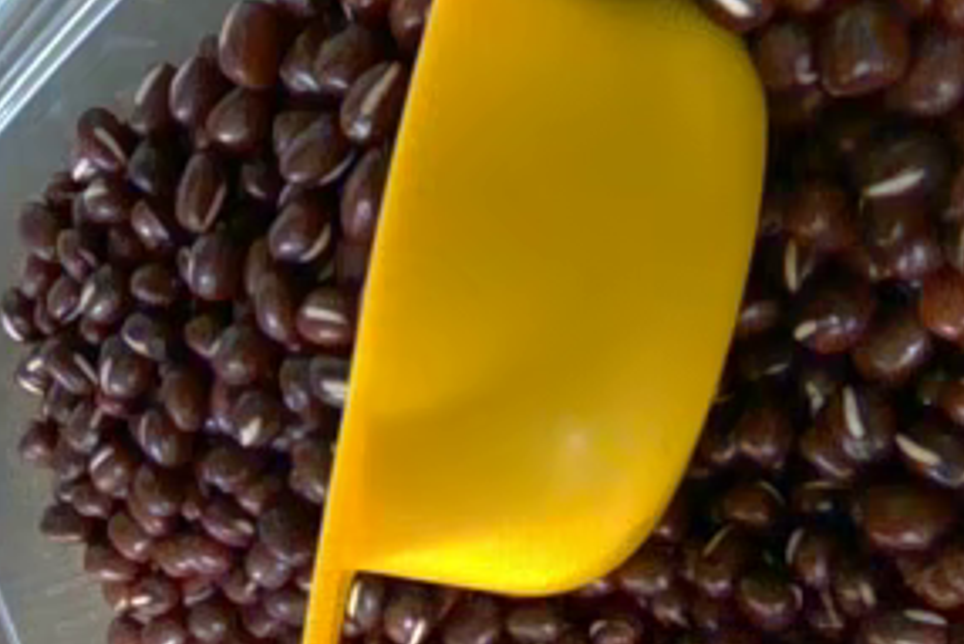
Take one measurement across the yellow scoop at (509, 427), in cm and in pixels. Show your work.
True size ≈ 2.9 cm
Opposite edges: (348, 392), (681, 465)
Size in pixels = √((681 − 348)² + (465 − 392)²) = 341 px
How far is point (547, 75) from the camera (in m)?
0.084
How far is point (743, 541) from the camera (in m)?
0.110
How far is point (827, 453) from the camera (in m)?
0.100
